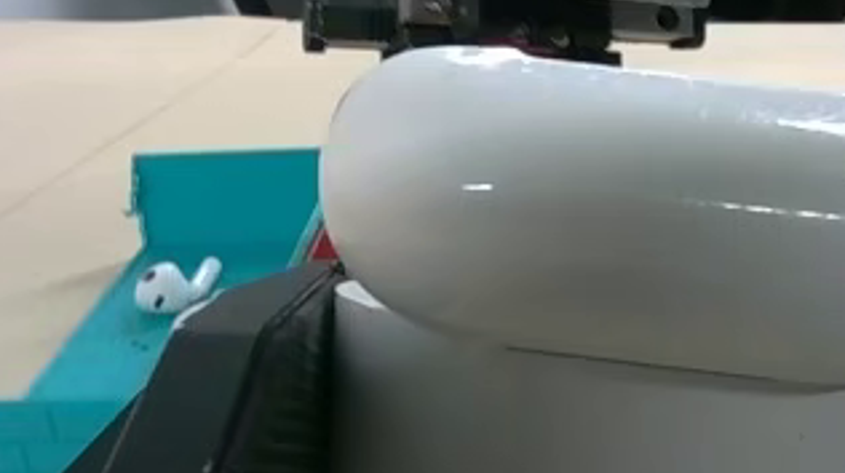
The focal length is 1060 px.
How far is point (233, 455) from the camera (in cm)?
6.6
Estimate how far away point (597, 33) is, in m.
0.23
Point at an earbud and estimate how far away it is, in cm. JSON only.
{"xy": [164, 289], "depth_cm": 32.6}
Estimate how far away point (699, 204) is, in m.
0.07
